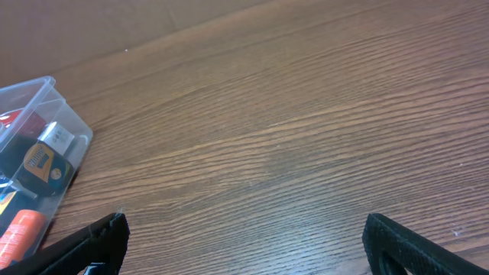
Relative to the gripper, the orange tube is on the left.
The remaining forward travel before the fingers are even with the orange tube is 117 millimetres.
